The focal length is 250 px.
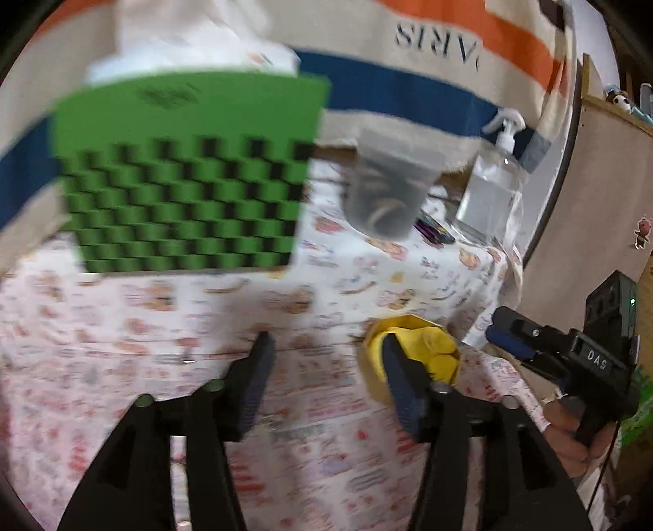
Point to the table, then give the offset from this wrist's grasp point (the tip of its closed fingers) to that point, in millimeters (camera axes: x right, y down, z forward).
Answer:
(122, 347), offset (-236, 53, 80)

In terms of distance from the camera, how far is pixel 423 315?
32.8cm

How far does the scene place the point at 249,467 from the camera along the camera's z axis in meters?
0.165

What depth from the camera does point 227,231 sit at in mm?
151

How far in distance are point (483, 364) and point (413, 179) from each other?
1.003ft

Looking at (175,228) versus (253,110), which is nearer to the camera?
(253,110)

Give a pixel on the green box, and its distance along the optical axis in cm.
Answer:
(188, 172), 11.7 cm

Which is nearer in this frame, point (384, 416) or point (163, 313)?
point (163, 313)

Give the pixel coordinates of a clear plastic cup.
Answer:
(383, 191)

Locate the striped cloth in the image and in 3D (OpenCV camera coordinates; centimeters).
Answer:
(408, 94), at (9.4, -20.1, 22.0)

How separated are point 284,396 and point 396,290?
0.552 ft

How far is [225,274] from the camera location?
194 millimetres

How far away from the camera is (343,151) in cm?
28.3

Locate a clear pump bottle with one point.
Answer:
[489,191]

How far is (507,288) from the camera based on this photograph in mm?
367

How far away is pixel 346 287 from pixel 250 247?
116mm

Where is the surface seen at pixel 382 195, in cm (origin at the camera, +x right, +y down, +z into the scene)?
(5.3, -7.3, 22.3)

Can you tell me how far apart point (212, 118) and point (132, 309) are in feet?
0.598

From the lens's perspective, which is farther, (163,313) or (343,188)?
(343,188)

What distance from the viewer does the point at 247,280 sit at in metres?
0.204

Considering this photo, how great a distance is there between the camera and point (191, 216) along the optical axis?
136 millimetres

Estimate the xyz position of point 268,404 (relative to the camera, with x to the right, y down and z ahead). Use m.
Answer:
(-0.057, 0.133, 0.223)
